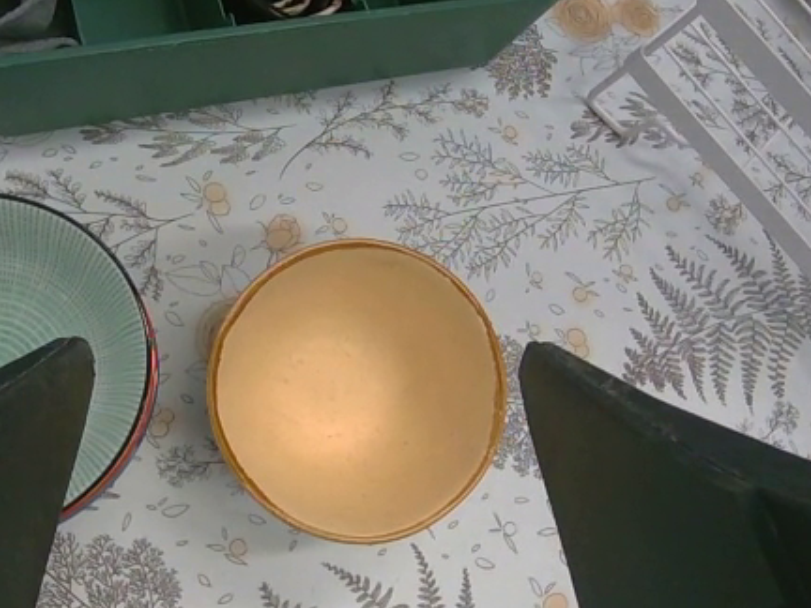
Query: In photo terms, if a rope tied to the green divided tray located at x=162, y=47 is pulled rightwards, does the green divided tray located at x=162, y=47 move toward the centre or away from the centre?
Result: Toward the centre
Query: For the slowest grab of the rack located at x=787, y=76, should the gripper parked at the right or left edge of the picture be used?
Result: Left
